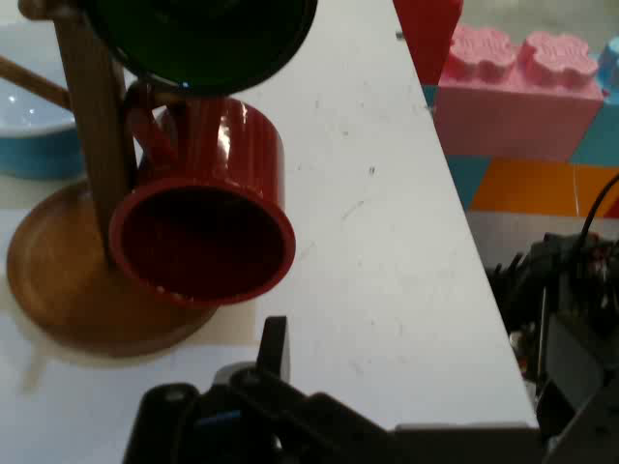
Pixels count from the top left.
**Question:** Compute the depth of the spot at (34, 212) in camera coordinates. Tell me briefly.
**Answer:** Roughly 41.2 centimeters from the viewpoint.

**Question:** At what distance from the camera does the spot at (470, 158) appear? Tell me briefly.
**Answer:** About 116.6 centimeters from the camera.

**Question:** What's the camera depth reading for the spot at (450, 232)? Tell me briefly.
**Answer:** 46.9 centimeters.

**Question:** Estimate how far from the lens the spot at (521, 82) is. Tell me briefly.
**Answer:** The camera is 106.2 centimeters from the spot at (521, 82).

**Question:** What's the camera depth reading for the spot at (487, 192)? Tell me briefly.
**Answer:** It's roughly 124.7 centimeters from the lens.

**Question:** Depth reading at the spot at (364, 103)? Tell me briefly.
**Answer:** 56.7 centimeters, roughly.

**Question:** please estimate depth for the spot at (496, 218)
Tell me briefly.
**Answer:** The depth is 130.5 centimeters.

